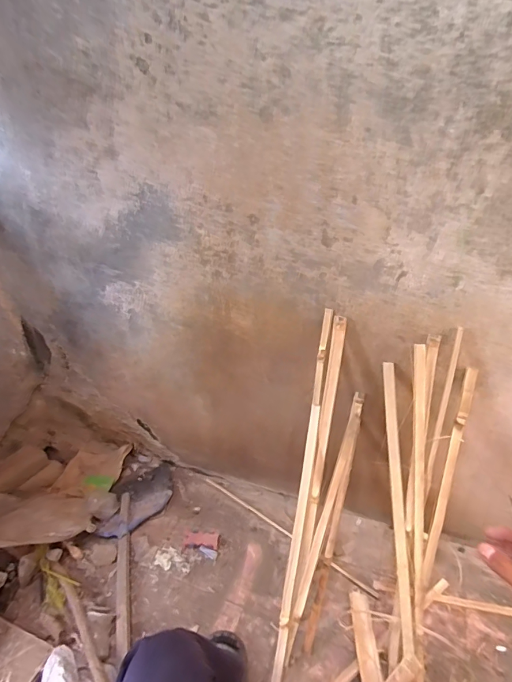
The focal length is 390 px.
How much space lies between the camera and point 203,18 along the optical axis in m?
0.677

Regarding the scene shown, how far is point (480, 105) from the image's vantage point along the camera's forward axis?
23.58 inches

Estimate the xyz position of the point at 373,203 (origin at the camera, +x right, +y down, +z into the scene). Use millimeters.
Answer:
(217, -254, 727)

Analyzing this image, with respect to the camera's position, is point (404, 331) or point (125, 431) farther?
point (125, 431)

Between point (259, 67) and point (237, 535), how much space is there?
1.153 m

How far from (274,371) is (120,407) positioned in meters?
0.633

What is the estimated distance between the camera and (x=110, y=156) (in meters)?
0.864

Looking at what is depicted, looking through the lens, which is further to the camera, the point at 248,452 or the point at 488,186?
the point at 248,452

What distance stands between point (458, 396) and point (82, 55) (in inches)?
40.70

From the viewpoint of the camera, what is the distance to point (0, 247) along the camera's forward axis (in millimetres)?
1162

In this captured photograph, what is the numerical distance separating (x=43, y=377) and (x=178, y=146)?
98.6 cm

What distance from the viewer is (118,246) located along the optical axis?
3.263 ft

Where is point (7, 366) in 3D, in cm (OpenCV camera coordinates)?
(-81.9, 8.3, 129.7)

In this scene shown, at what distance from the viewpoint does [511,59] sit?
0.562 m

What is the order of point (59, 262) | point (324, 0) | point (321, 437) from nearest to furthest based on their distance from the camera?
1. point (324, 0)
2. point (321, 437)
3. point (59, 262)

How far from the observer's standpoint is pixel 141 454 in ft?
4.668

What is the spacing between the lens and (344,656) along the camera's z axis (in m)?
0.880

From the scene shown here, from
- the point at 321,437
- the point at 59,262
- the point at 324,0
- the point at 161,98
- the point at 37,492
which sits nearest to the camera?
the point at 324,0

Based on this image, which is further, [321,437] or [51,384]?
[51,384]

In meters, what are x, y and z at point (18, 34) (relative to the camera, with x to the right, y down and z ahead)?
(-0.489, -0.632, 0.808)

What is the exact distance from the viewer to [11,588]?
108.5cm

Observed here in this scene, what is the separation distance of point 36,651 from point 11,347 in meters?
0.855

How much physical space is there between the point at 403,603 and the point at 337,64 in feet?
3.326
